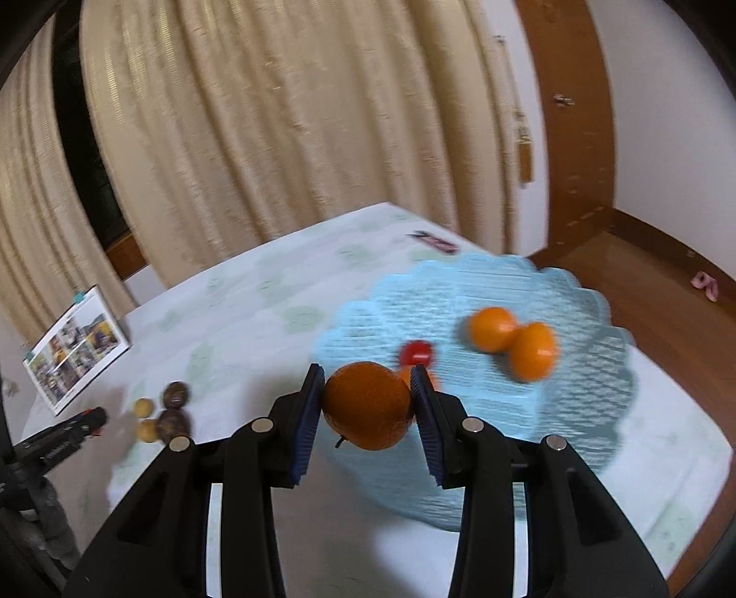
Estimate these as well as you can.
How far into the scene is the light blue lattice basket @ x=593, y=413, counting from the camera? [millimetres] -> Approximately 119 millimetres.
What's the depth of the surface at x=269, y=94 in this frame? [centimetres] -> Approximately 54.1 centimetres.
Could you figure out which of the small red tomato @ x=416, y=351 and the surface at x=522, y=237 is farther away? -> The surface at x=522, y=237.
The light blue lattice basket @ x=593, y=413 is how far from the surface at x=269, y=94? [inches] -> Approximately 32.2 inches.
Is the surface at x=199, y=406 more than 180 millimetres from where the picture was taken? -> Yes.
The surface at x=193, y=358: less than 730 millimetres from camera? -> Yes.
